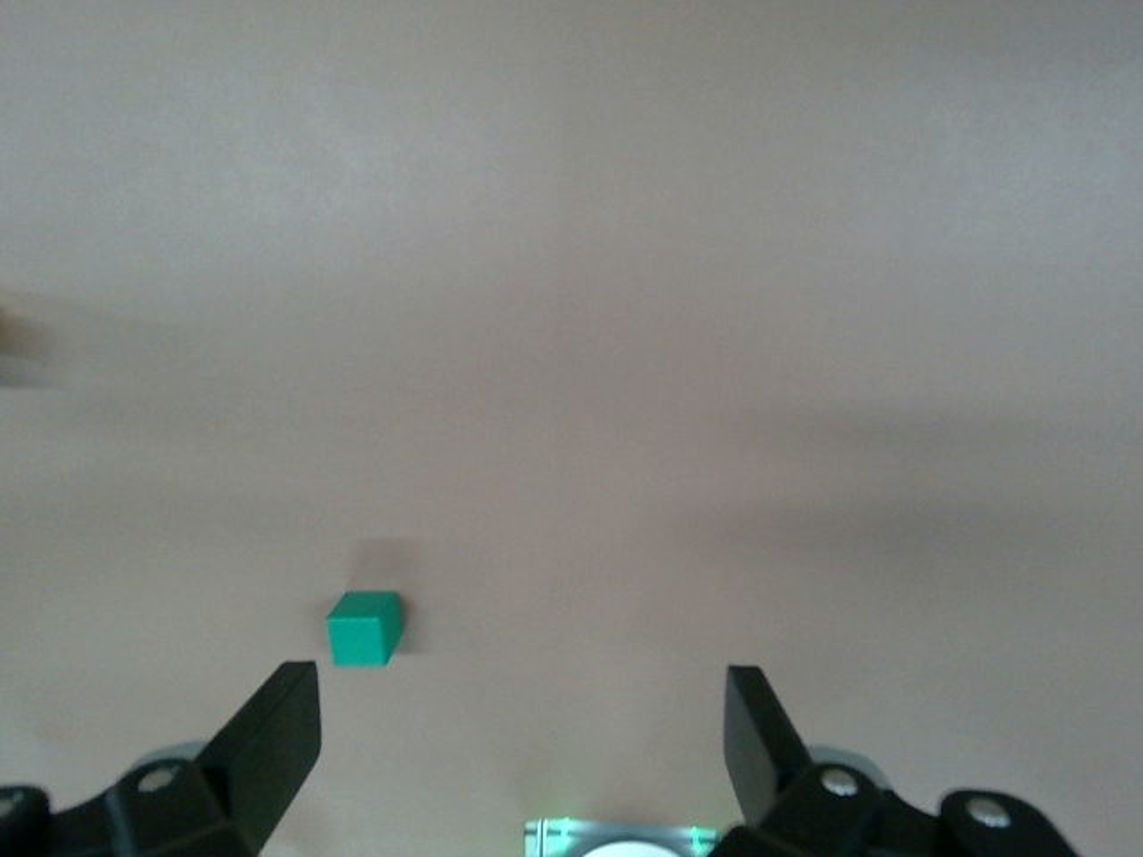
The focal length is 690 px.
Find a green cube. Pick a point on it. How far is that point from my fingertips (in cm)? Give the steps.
Where the fingertips would meet: pixel (530, 682), depth ≈ 16.4 cm
Green cube: pixel (363, 625), depth ≈ 59.2 cm
Forward = object depth - fingertip depth = 59.2 - 16.4 = 42.8 cm
Right of the fingertips ≈ -17.2 cm
Down from the fingertips ≈ 10.8 cm
Straight-line distance = sqrt(forward^2 + right^2 + down^2) = sqrt(42.8^2 + (-17.2)^2 + 10.8^2) = 47.4 cm
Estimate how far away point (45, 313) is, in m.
0.588
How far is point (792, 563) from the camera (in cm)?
62.0
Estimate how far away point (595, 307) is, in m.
0.569
